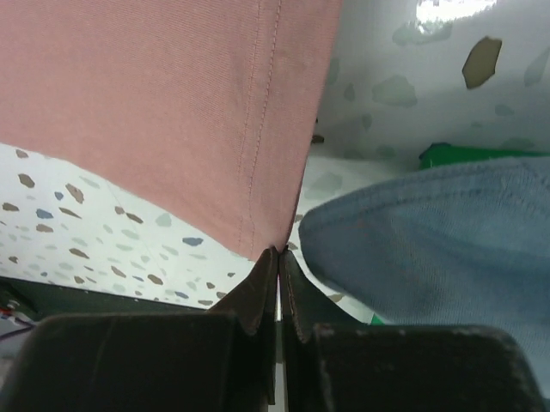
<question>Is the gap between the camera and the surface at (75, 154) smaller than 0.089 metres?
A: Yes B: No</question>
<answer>B: No</answer>
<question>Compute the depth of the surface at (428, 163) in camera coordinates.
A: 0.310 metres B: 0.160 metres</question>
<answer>B: 0.160 metres</answer>
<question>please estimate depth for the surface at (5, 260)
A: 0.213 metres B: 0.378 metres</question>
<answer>B: 0.378 metres</answer>
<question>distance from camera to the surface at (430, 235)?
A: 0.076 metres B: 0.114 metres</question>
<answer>B: 0.114 metres</answer>
